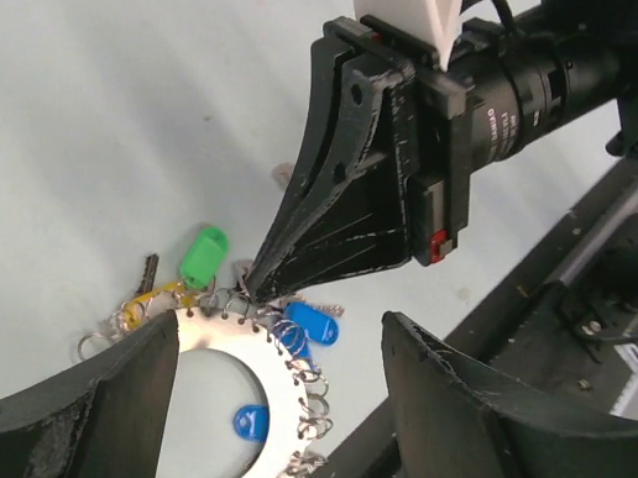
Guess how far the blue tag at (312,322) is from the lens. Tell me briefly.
The blue tag at (312,322) sits about 34.3 cm away.
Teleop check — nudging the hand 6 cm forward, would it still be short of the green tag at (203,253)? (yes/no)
yes
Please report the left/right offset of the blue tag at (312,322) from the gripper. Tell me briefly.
Maybe 2.2 cm to the right.
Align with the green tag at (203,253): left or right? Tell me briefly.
Left.
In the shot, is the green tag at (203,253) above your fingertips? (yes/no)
Yes.
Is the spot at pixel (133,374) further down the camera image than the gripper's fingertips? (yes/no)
Yes.
